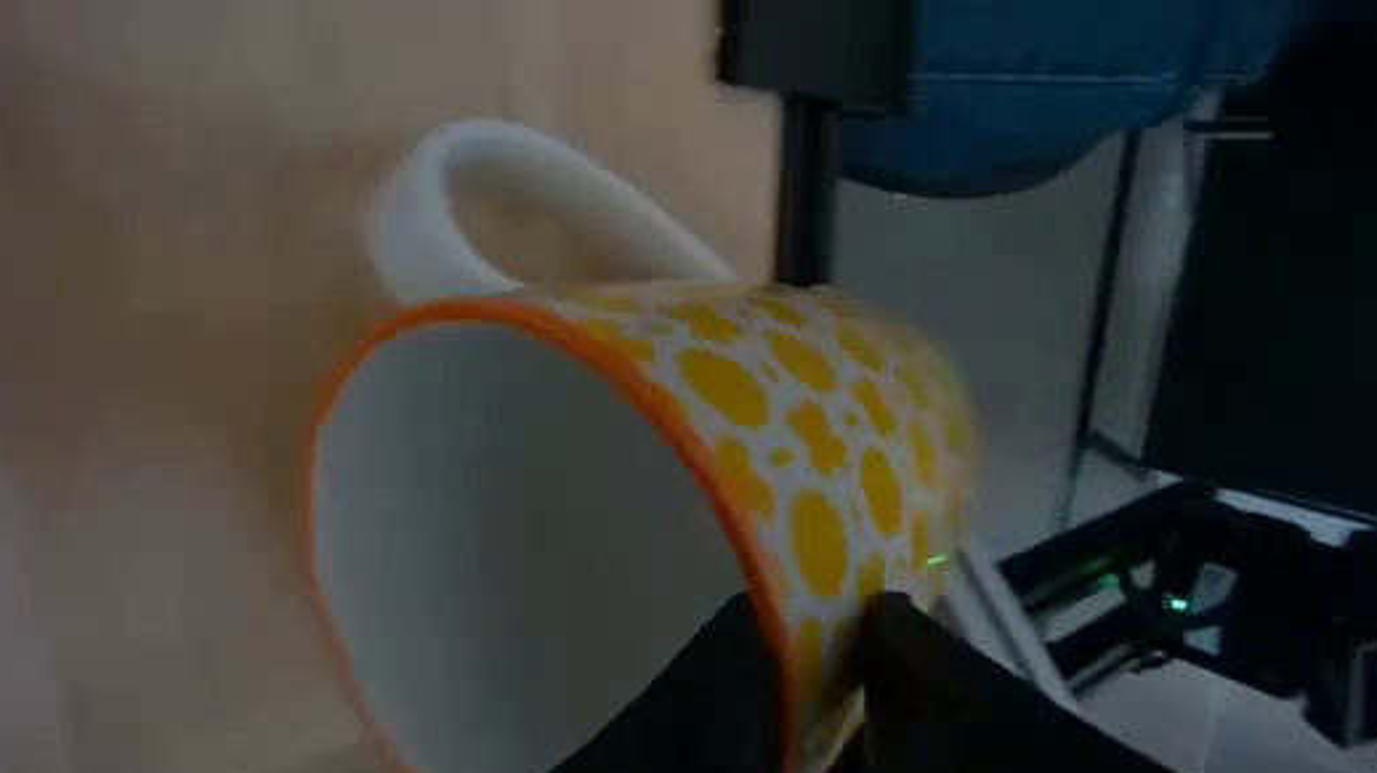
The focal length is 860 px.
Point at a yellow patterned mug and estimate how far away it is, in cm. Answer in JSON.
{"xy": [721, 421], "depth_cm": 9.3}
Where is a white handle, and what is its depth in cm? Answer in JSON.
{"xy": [431, 266], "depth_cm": 13.9}
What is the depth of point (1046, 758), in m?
0.064
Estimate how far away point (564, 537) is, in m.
0.146
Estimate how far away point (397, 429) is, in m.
0.132
